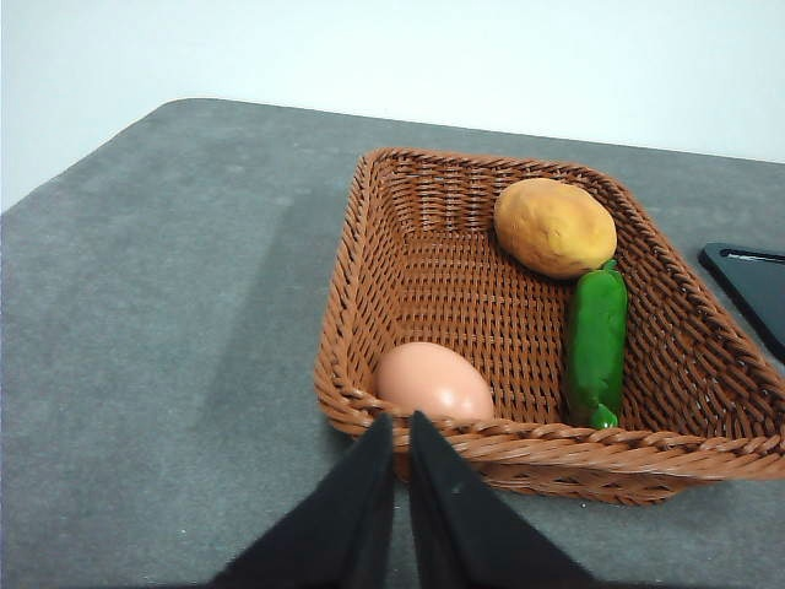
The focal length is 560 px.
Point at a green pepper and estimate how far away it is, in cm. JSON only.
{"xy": [597, 307], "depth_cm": 31.4}
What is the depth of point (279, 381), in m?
0.297
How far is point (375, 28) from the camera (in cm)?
65.8
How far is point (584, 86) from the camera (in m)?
0.686
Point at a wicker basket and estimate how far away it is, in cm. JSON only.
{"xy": [423, 273], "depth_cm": 38.4}
